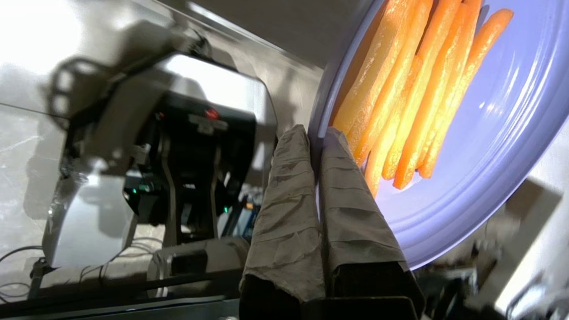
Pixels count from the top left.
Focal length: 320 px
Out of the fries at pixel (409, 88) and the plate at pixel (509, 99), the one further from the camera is the plate.
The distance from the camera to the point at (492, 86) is 0.193 m.
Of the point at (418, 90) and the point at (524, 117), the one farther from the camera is the point at (524, 117).
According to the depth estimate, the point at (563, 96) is 0.192 m from the camera.
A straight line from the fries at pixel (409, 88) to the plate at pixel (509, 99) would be 0.096 m long.
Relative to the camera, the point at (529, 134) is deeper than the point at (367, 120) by 0.067 m.
